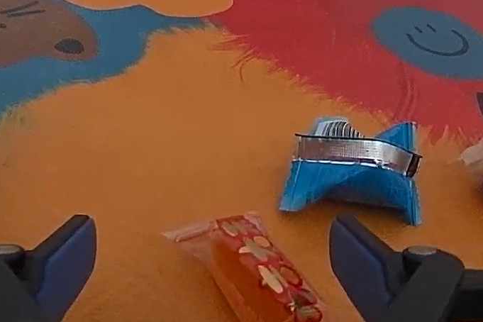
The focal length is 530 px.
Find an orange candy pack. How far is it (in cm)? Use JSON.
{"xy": [257, 280], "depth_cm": 15.5}
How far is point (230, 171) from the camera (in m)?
0.223
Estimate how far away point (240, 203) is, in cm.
21.0
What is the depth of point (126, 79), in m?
0.267
